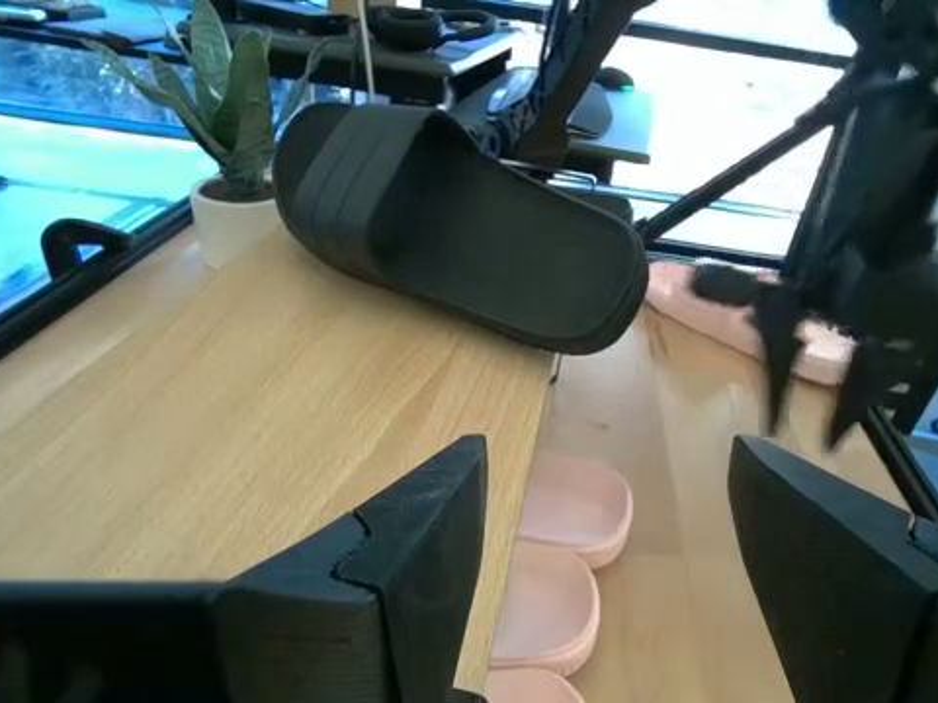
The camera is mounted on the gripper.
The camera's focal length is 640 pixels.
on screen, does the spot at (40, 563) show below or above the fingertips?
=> Below
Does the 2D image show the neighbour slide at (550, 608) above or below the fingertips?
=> Below
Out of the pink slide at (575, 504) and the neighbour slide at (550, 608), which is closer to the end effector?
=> The neighbour slide
